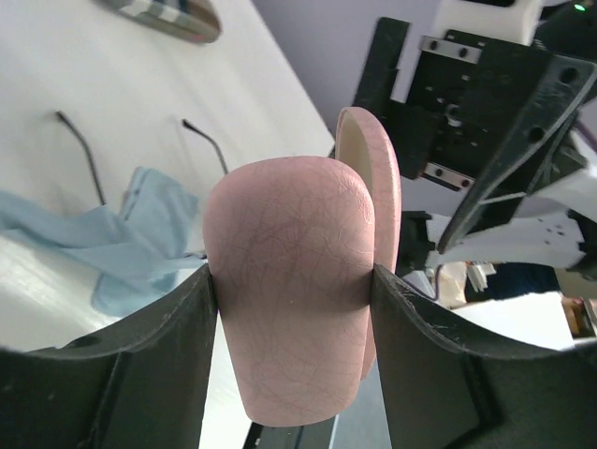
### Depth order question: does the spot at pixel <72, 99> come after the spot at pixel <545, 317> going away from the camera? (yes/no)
no

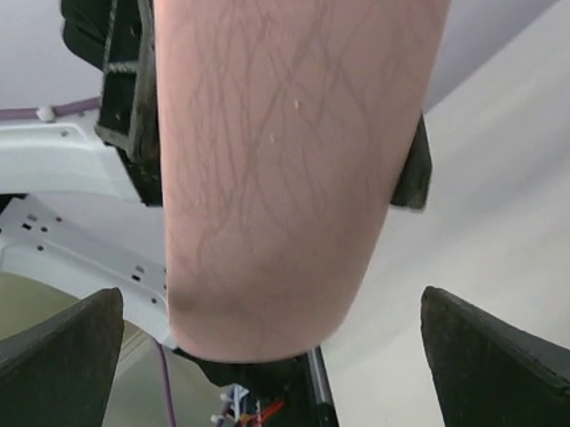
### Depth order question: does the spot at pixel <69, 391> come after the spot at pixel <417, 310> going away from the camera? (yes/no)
no

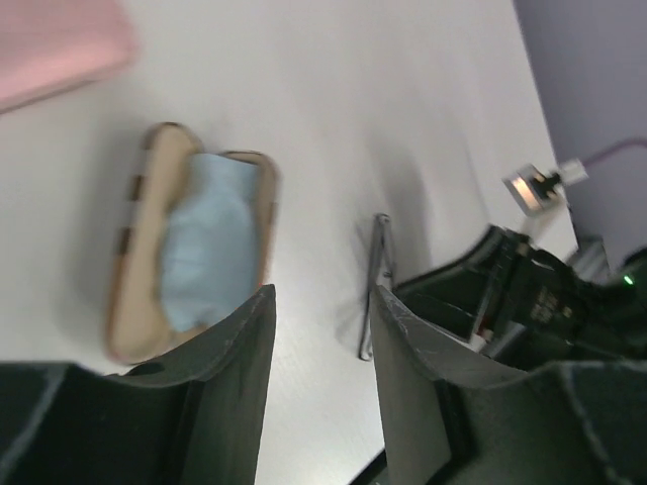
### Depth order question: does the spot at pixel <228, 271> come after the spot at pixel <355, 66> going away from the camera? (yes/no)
no

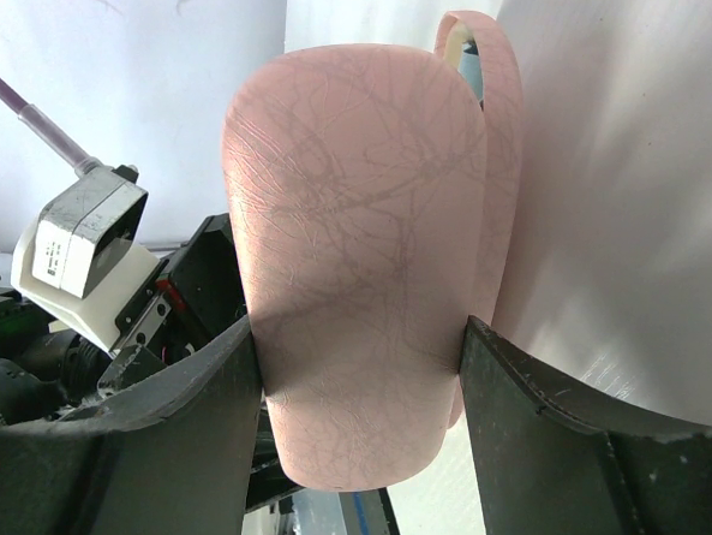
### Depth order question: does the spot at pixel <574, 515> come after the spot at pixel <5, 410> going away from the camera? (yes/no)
no

